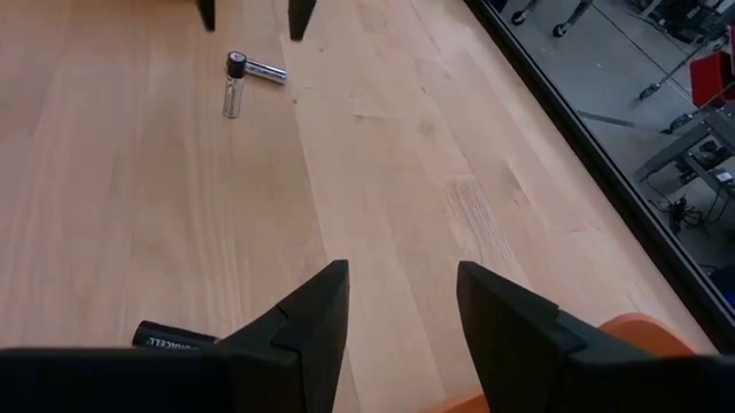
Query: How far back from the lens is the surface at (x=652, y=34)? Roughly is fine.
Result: 368 centimeters
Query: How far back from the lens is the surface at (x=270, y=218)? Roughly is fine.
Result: 20 centimeters
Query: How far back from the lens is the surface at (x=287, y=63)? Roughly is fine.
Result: 29 centimeters
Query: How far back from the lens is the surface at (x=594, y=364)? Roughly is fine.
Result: 5 centimeters
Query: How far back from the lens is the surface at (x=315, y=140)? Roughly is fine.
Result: 25 centimeters
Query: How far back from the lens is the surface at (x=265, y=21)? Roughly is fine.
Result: 31 centimeters
